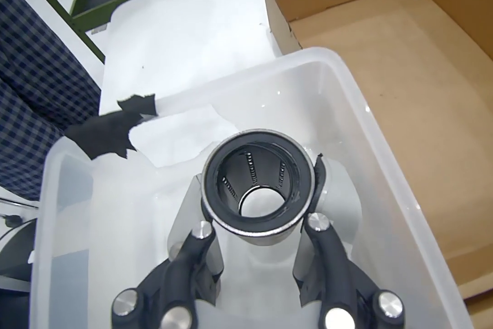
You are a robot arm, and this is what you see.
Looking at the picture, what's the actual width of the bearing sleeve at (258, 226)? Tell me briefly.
The bearing sleeve at (258, 226): about 5.3 cm.
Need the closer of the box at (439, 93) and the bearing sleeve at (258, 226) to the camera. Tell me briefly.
Pretty sure it's the bearing sleeve.
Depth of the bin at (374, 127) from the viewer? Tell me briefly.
Approximately 10.3 cm.
